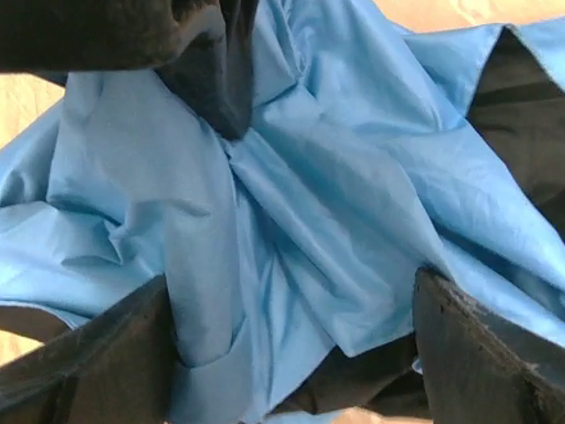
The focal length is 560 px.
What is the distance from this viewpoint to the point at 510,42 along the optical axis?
17.8 cm

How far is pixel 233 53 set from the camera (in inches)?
4.97

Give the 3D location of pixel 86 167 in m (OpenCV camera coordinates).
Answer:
(-0.045, -0.010, 0.130)

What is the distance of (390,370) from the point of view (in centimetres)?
15.8

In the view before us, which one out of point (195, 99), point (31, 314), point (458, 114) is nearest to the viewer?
point (195, 99)

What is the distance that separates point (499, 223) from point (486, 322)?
0.041m

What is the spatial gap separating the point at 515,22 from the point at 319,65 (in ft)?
0.312

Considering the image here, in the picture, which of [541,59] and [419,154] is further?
[541,59]

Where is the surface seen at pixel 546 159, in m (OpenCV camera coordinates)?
(0.087, -0.017, 0.179)

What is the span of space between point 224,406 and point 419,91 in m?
0.098

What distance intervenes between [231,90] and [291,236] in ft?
0.137

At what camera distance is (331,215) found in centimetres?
14.8

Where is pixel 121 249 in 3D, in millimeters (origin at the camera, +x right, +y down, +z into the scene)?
(-39, 9, 136)

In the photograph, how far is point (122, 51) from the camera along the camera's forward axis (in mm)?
61

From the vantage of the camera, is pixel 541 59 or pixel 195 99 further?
pixel 541 59

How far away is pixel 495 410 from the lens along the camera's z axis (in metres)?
0.095

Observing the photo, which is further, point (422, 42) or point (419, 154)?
point (422, 42)

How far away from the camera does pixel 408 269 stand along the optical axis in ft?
0.483

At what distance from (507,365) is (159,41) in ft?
0.246

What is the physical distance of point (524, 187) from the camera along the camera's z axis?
0.177 metres

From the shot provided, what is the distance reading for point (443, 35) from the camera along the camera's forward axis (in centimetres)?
17.9

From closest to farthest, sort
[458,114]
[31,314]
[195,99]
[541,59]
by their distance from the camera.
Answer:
[195,99], [31,314], [458,114], [541,59]

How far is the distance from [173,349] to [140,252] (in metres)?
0.025
